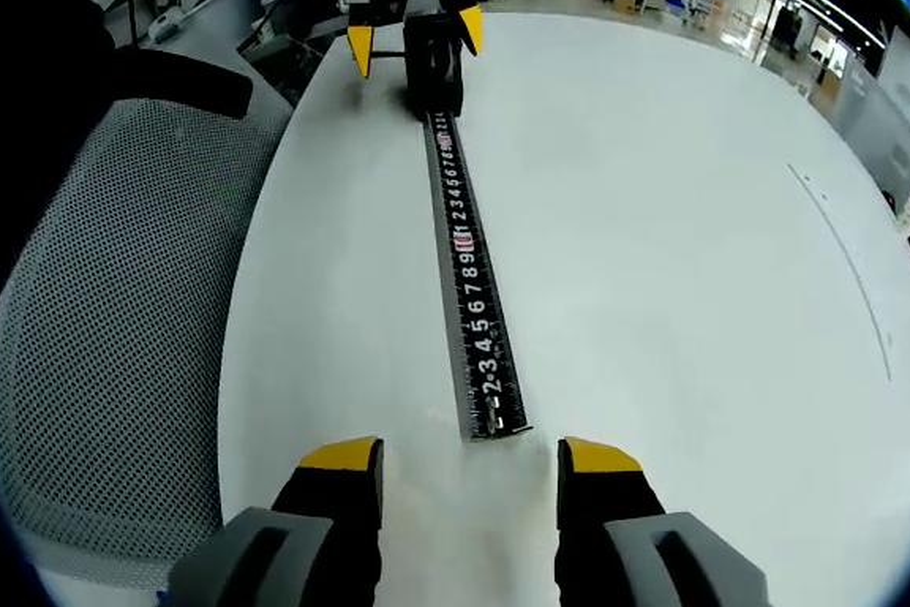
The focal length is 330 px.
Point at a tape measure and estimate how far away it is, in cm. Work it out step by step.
Position in the image: (474, 316)
Endpoints: (443, 279), (492, 269)
Span in the image = √((492 − 443)² + (279 − 269)²) = 50 px
Real span ≈ 2.7 cm
Distance from the camera = focal length × real span ÷ span in the image = 330 × 2.7 ÷ 50 = 17.8 cm
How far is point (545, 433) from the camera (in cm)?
14.2
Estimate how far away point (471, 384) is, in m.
0.145
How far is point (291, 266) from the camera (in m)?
0.192
